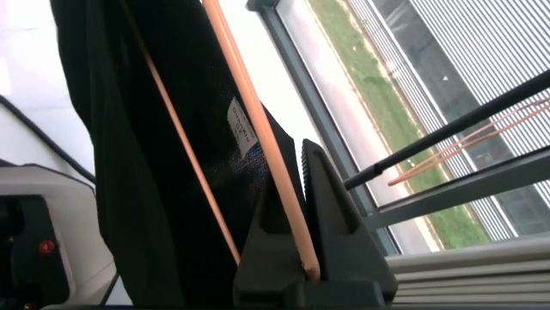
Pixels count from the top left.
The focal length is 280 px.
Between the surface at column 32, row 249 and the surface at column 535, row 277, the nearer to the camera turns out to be the surface at column 32, row 249.
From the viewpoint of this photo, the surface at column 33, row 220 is 24.2 inches away.
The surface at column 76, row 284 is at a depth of 23.5 inches.
